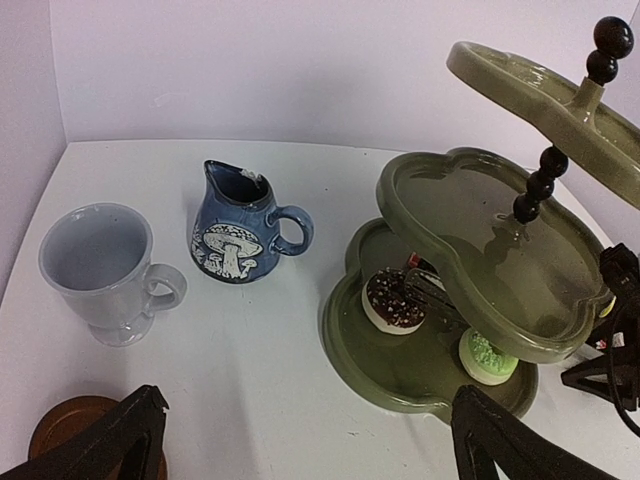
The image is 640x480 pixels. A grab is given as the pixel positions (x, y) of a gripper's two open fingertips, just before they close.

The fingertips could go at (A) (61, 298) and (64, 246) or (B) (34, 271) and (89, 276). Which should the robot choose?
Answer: B

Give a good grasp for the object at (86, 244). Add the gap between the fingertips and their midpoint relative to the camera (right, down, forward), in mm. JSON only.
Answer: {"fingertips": [[75, 328], [166, 257]], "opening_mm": 90, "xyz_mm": [-135, 41, 216]}

